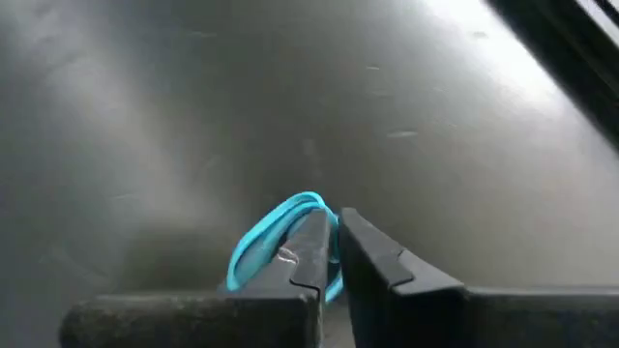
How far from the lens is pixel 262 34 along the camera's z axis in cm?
14.5

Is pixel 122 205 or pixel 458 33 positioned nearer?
pixel 122 205

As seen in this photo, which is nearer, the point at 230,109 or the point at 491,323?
the point at 491,323

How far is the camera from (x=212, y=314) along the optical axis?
3.4 centimetres

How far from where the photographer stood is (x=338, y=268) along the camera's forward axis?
0.125m

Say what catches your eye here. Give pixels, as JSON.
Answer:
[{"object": "blue rubber band", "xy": [271, 241]}]

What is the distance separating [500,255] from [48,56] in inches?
8.40

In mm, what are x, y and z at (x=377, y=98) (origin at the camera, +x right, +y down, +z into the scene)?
(32, -35, 144)

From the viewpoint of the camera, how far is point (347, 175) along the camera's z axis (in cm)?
13.6

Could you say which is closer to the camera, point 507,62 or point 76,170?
point 76,170

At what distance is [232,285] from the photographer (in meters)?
0.120

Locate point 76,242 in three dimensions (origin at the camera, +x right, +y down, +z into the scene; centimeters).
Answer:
(-9.0, 2.6, 12.1)

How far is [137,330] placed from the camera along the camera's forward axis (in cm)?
3.5

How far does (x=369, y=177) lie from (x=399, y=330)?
86 millimetres

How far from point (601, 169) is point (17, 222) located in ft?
0.836

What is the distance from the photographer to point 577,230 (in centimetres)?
14.1

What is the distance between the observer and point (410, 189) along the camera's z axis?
5.42 inches
